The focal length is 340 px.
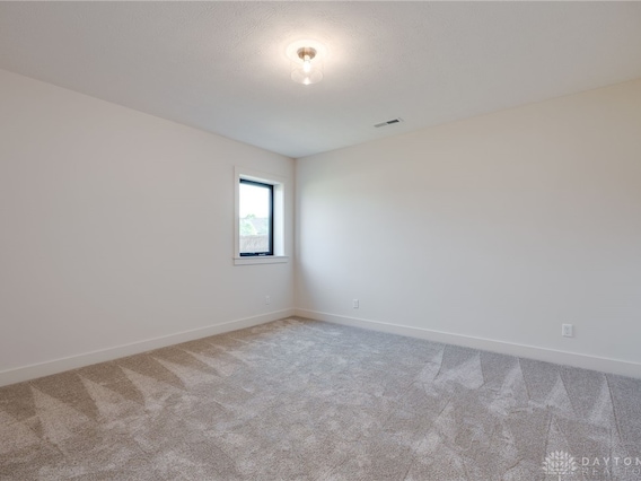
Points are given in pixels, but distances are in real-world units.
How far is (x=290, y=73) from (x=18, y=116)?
2.22 meters

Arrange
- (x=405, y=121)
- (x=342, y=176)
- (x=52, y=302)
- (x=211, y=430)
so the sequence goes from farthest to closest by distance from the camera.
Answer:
1. (x=342, y=176)
2. (x=405, y=121)
3. (x=52, y=302)
4. (x=211, y=430)

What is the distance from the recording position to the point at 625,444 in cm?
192

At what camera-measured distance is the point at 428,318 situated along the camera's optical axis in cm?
397

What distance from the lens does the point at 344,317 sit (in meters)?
4.65

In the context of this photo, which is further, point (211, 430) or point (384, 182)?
point (384, 182)

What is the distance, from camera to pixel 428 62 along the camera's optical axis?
255 centimetres

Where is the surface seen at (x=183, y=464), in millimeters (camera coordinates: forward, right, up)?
(1667, -694, -1132)

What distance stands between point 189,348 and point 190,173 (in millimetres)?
1959

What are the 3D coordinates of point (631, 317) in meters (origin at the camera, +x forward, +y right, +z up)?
(2.91, 2.59, -0.65)

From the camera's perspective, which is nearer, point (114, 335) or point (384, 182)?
point (114, 335)

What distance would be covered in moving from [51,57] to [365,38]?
225 centimetres

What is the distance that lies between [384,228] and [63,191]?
3.41m

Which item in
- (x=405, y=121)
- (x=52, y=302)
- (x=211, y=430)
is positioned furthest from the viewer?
(x=405, y=121)

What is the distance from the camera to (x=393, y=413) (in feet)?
7.27

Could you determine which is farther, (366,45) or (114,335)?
(114,335)

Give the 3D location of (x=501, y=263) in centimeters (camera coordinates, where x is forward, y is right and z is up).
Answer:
(351, 185, -24)

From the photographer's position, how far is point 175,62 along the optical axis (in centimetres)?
247

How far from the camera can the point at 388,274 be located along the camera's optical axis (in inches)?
169

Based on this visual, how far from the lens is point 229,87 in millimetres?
2880

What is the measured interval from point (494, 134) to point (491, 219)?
2.86 ft

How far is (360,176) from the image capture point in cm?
453

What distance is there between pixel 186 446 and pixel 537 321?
3.20 metres
